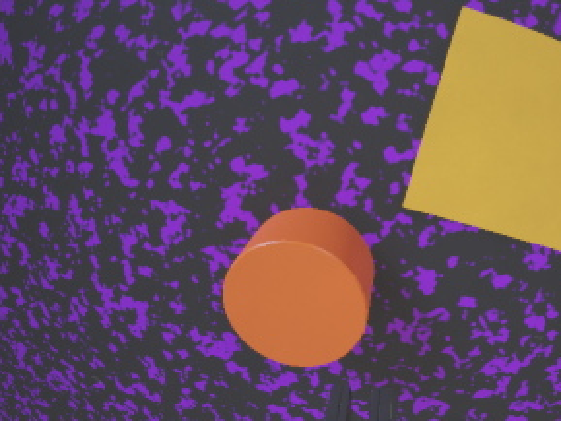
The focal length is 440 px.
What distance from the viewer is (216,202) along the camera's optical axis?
198 millimetres

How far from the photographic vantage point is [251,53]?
0.561ft

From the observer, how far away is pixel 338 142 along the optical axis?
17.4cm

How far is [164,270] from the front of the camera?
22.0cm

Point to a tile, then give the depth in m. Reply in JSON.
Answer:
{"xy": [525, 134], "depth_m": 0.149}

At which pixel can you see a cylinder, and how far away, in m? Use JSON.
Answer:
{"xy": [301, 288], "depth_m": 0.161}

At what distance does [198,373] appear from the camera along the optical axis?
0.241 m

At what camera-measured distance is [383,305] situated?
0.194 m

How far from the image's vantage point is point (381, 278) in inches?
7.46

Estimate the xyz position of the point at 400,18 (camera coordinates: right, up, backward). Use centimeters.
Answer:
(4.1, 7.4, -15.1)

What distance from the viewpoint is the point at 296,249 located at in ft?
0.510

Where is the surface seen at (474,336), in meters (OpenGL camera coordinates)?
(0.092, -0.060, -0.187)
